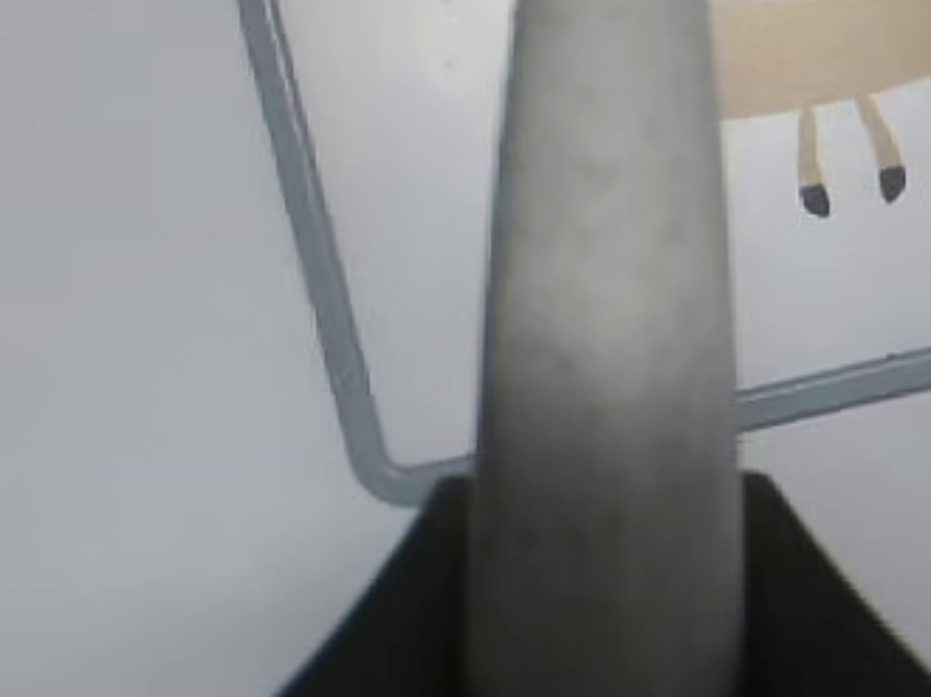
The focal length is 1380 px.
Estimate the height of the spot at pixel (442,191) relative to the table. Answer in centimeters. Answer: Its height is 0.0 centimetres.
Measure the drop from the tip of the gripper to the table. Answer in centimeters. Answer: The tips are 16.8 centimetres up.
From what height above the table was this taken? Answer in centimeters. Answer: The camera is at 28.7 centimetres.
